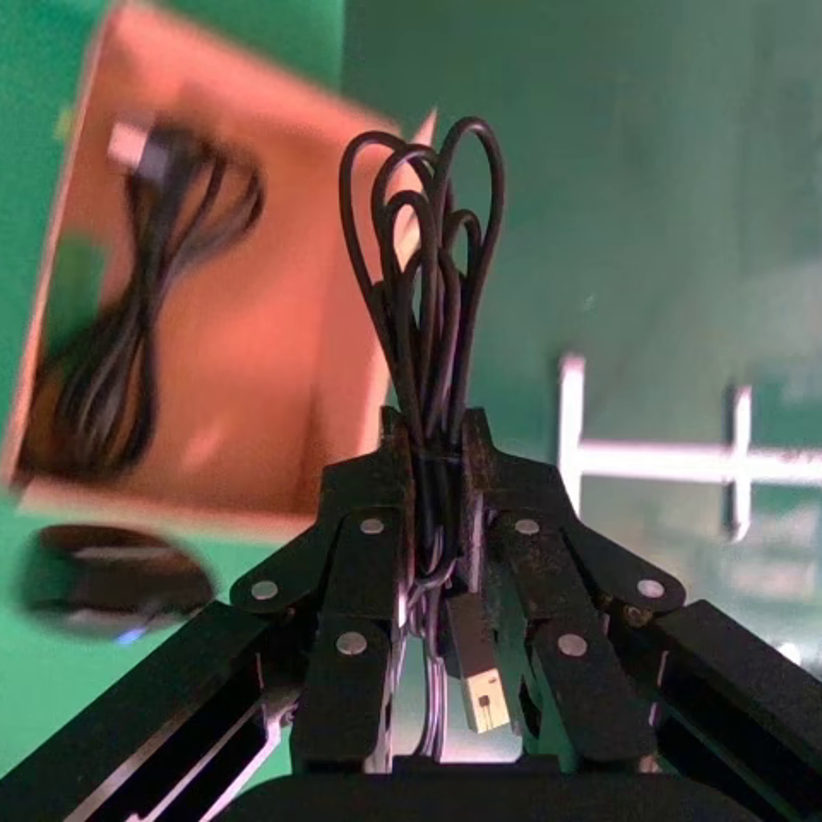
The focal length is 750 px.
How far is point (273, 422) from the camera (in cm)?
46.0
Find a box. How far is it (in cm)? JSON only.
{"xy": [269, 358], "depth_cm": 45.8}
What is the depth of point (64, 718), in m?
0.378
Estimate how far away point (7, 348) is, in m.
0.364
